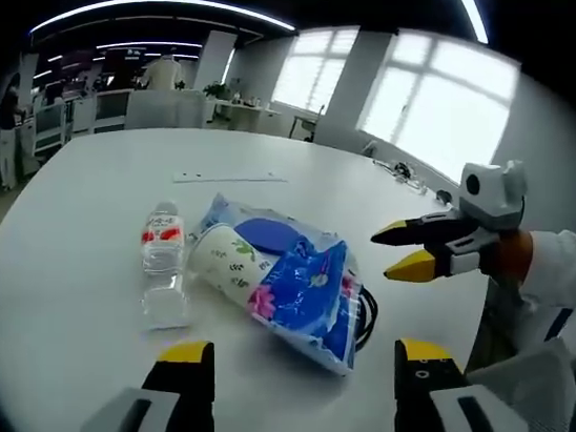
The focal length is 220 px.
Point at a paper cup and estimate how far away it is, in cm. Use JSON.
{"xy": [222, 256], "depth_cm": 19.6}
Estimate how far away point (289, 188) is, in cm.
52.4
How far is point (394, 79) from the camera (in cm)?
204.8
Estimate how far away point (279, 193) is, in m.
0.48
